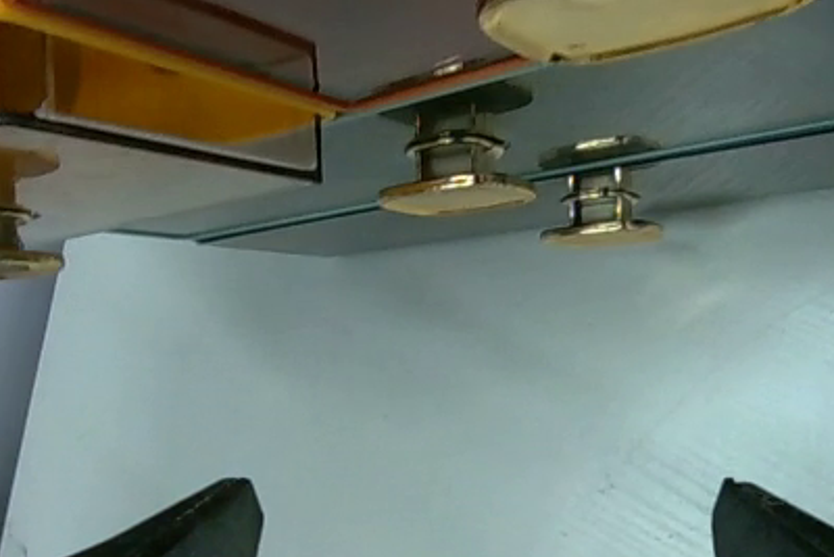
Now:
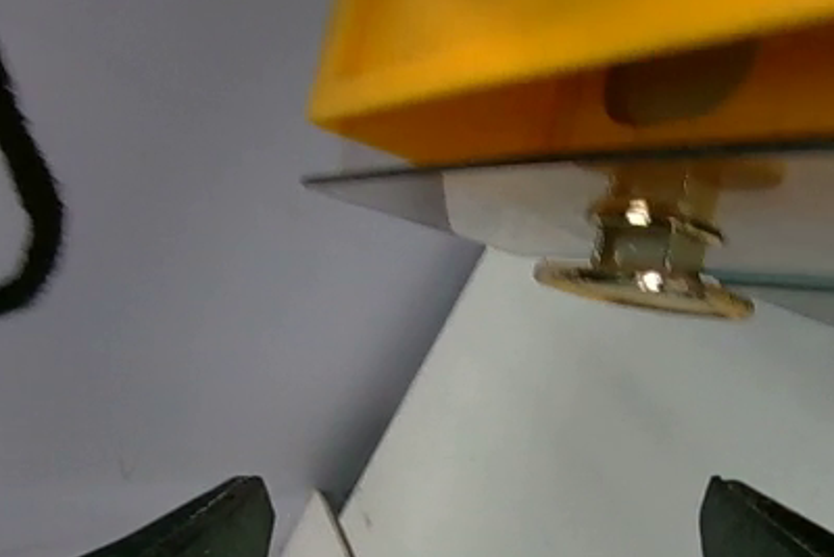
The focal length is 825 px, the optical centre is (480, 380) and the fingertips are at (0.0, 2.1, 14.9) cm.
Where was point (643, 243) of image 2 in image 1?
out of view
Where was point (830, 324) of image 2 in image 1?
[326, 255]
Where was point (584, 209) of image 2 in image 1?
out of view
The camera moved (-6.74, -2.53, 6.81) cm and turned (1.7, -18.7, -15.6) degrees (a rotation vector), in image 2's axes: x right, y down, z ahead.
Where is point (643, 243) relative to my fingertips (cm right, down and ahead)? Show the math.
Match in image 1: out of view, so can't triangulate
Depth by eye ~ 14.0 cm
Right of the camera = (x - centre x) * depth / focal length = (643 - 480) * 14.0 / 825 = 2.8 cm
Down from the camera = (y - centre y) * depth / focal length = (243 - 380) * 14.0 / 825 = -2.3 cm
Offset = (right, down, depth) - fingertips = (2.8, -2.3, 14.0) - (0.0, 2.1, 14.9) = (2.8, -4.4, -0.9) cm
Between the fingers? no
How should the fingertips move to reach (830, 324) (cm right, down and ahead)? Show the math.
Match in image 1: (326, 255)
Lens distortion: small
With the camera's turn undone = (326, 255) rotated by (-1.7, 18.7, 15.6) degrees = (631, 280)
Parallax in x = 631 - 830 = -199 px
Pixels from centre = 631 - 480 = 151 px
Depth = (focal length * move right - pixels from centre * move ahead) / parallax = (825 * (-6.74) - 151 * 6.81) / (-199) = (-5560.5 - 1028.31) / (-199) = -6588.81 / (-199) = 33.1 cm
Right of the camera ~ 14.2 cm
Down from the camera ~ -2.3 cm
Offset = (right, down, depth) - fingertips = (14.2, -2.3, 33.1) - (0.0, 2.1, 14.9) = (14.2, -4.4, 18.2) cm
Between the fingers? no
